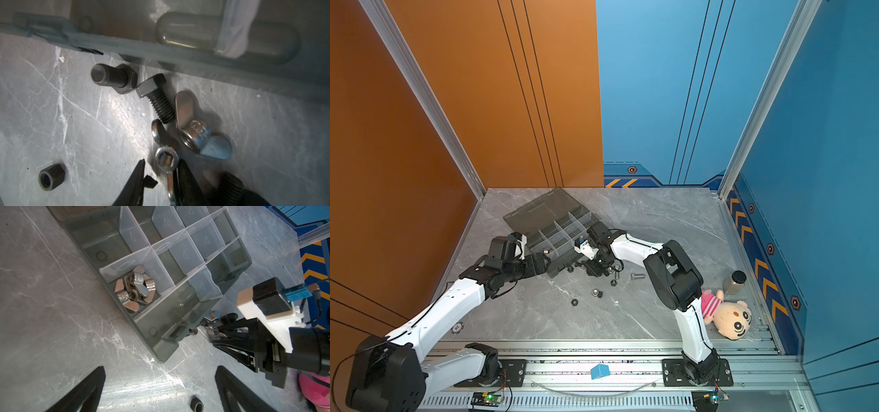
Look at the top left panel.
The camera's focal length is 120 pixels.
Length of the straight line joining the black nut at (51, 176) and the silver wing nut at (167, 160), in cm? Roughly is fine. 13
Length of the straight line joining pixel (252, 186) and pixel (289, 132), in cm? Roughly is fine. 4
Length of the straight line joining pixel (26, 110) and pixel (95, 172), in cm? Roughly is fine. 11
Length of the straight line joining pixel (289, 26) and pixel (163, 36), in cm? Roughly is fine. 8
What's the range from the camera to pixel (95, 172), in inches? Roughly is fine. 5
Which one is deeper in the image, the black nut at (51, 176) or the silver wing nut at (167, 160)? black nut
